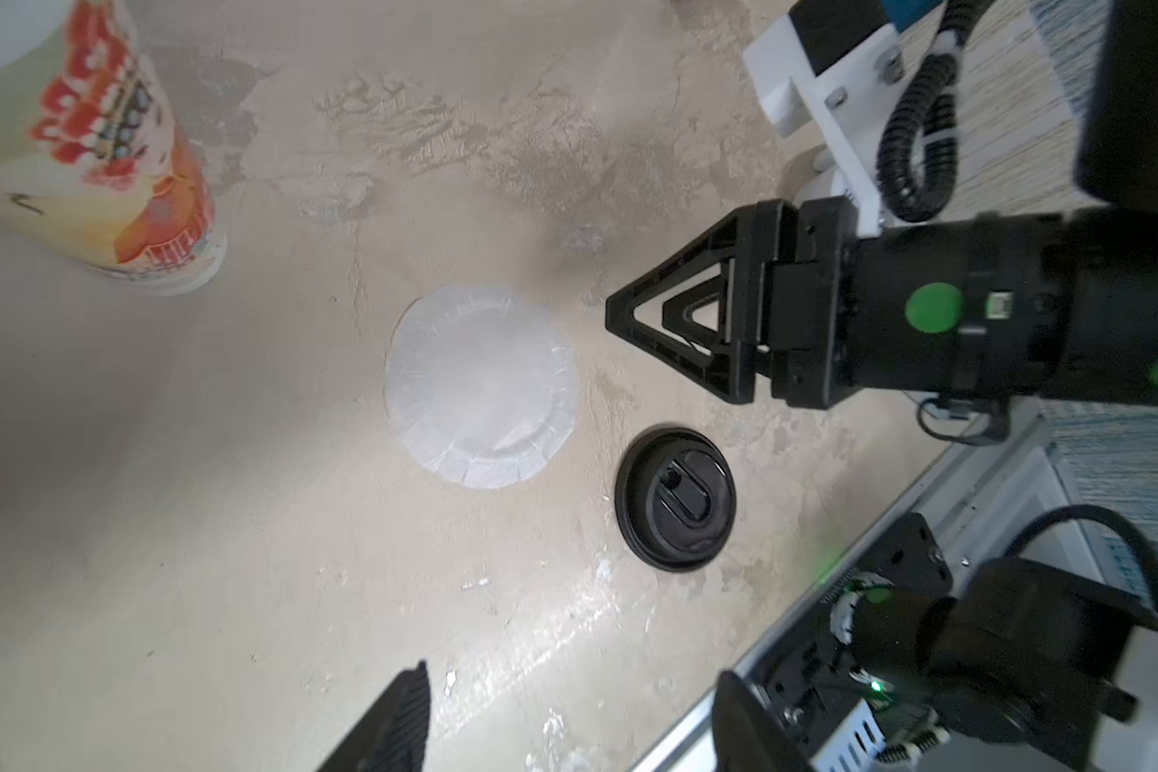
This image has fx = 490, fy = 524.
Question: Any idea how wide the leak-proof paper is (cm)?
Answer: 11.5 cm

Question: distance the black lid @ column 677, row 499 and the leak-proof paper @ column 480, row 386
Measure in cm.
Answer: 14.1 cm

